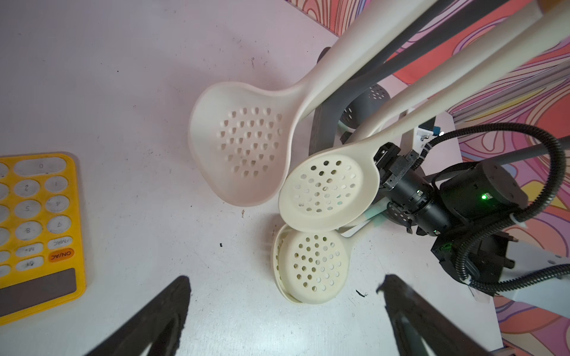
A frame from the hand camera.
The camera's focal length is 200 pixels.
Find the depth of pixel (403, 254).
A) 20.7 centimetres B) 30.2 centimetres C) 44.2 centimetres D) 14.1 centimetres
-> C
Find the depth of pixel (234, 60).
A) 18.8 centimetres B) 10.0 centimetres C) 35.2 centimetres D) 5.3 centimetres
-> C
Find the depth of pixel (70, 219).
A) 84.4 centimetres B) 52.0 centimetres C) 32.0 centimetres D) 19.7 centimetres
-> D
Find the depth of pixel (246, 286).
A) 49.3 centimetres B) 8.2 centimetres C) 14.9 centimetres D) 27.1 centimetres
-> D
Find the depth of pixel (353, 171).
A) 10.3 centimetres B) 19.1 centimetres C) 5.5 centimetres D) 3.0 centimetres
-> B
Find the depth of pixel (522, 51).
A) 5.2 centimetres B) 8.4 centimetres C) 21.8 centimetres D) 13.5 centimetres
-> B
